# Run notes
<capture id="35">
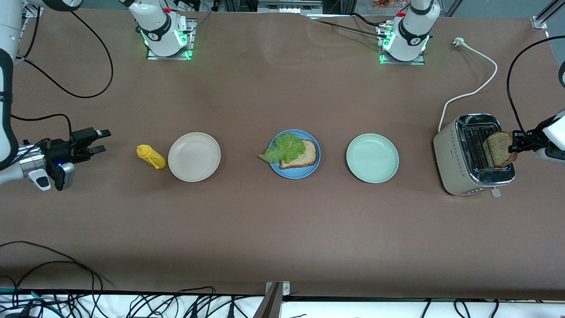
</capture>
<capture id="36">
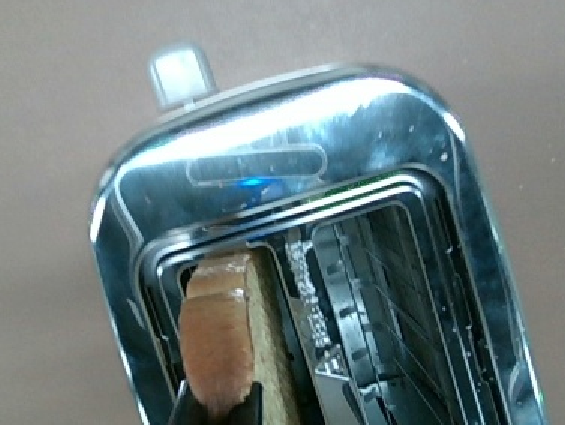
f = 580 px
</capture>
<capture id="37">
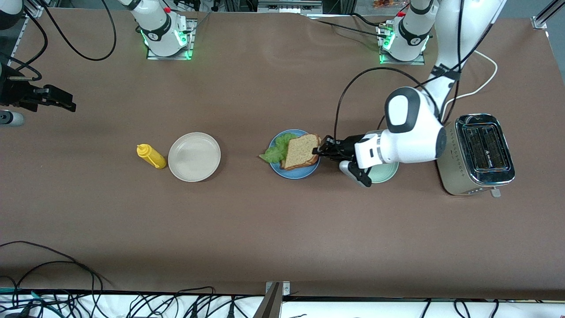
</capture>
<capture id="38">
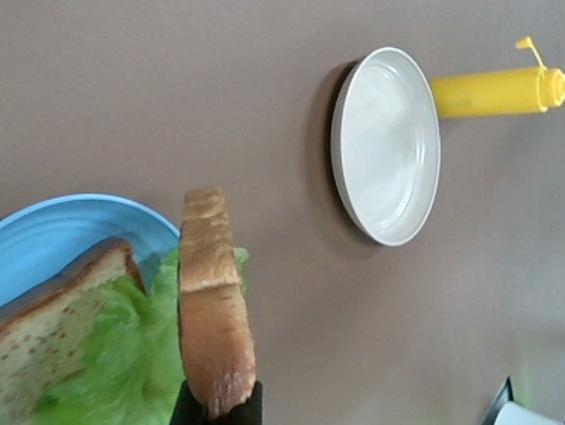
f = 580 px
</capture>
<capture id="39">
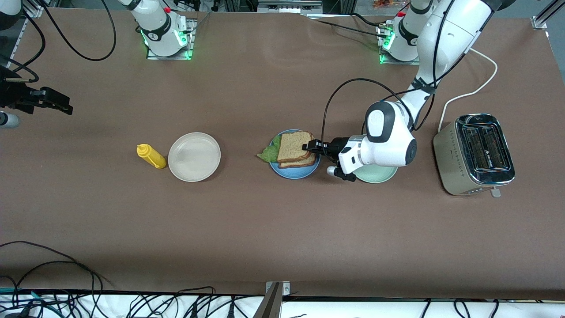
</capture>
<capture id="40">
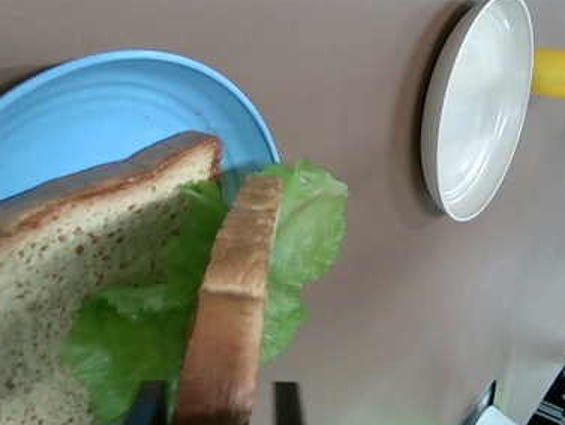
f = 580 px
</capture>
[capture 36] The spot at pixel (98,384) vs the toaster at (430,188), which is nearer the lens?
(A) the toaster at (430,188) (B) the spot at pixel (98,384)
A
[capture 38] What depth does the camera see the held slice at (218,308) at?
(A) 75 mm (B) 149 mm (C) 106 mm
B
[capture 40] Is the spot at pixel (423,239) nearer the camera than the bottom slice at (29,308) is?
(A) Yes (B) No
B
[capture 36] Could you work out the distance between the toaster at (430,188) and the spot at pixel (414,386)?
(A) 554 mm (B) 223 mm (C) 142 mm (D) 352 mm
C
